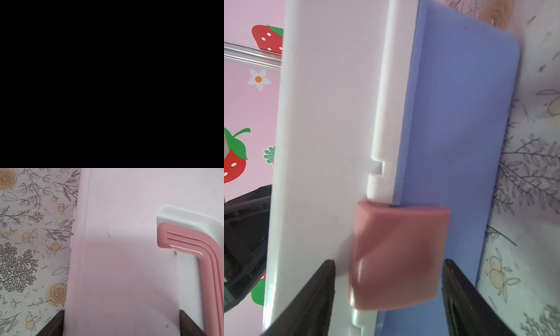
Q: In the end effector's frame, what is the left/right and up/down move toward the pink handle at pixel (210, 270)? Give it in mm.
A: Approximately 69 millimeters right and 21 millimeters up.
Q: How much approach distance remains between the fingertips and the pink handle at pixel (210, 270)? Give it in mm.
A: Approximately 21 millimeters.
